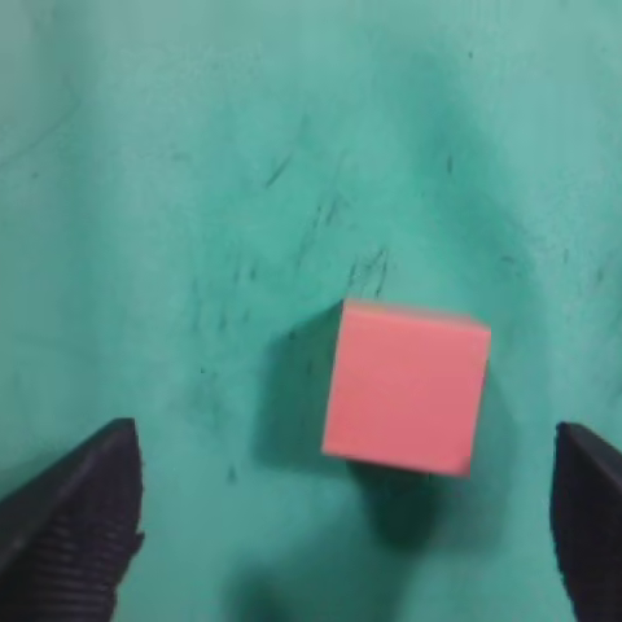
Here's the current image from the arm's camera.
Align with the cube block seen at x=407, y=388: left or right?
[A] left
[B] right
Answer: B
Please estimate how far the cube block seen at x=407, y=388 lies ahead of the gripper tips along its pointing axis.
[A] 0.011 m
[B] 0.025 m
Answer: A
